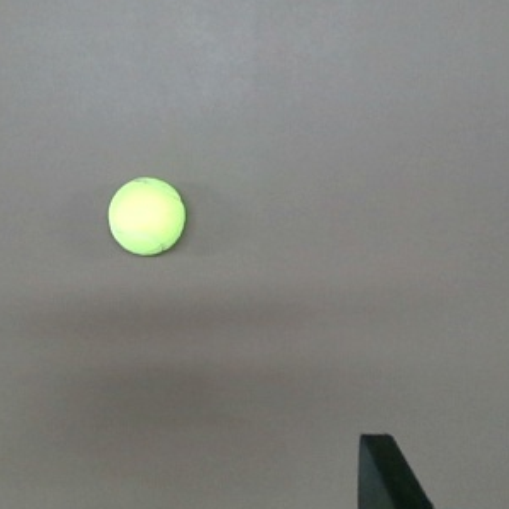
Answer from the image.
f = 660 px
For my lab report, what is the width of the tennis ball at (147, 215)? Give it in m. Just the number. Answer: 0.064
The tennis ball at (147, 215) is how far from the camera? Give it in m. Just the number. Answer: 0.552
